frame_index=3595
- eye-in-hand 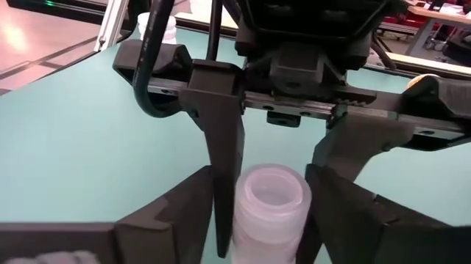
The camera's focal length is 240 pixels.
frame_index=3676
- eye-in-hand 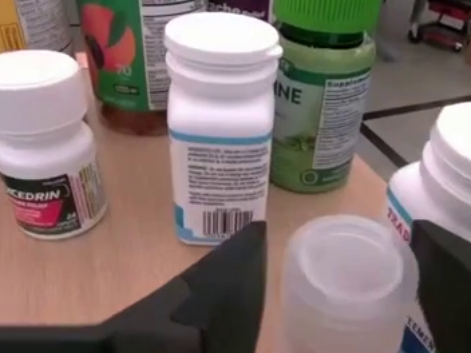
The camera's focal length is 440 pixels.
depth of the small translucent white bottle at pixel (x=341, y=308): 9 centimeters
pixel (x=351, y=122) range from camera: 19 centimeters
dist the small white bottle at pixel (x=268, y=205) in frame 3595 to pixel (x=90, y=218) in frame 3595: 13 centimeters
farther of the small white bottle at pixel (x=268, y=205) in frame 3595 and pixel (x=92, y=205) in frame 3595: pixel (x=92, y=205) in frame 3595
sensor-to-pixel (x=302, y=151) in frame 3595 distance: 23 centimeters
